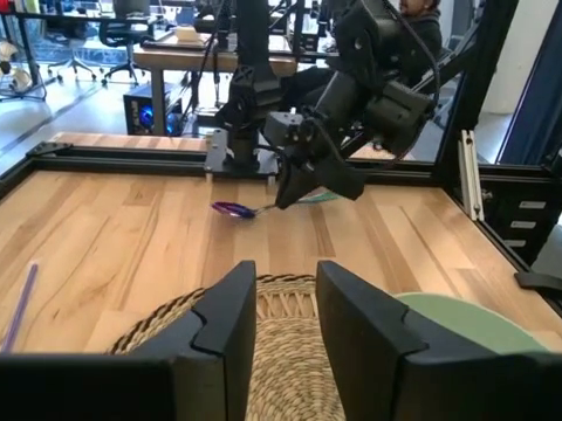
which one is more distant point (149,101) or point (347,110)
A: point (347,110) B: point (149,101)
B: point (149,101)

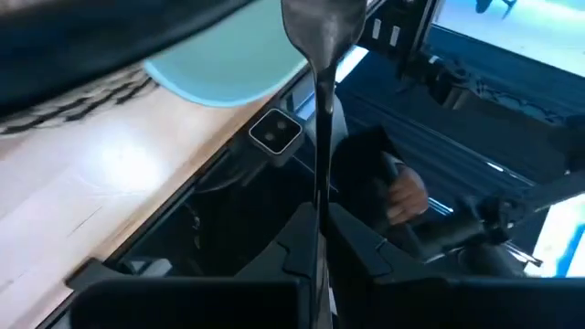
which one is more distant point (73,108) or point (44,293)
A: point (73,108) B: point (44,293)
B: point (44,293)

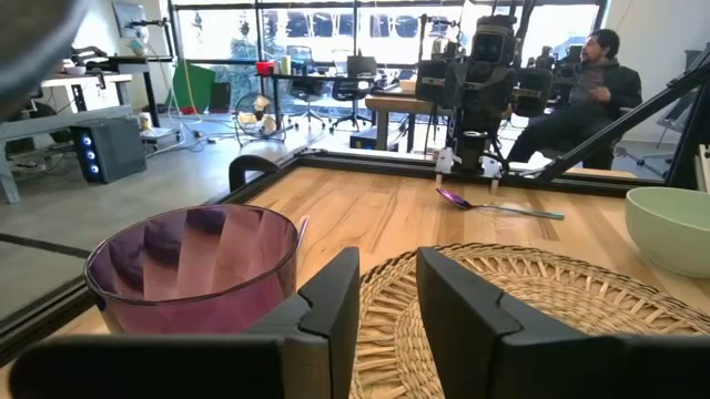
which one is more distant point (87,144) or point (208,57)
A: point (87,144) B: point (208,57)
B: point (208,57)

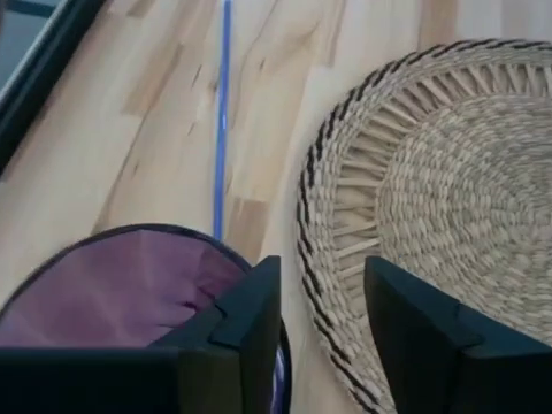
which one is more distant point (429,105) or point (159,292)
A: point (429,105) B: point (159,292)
A: point (429,105)

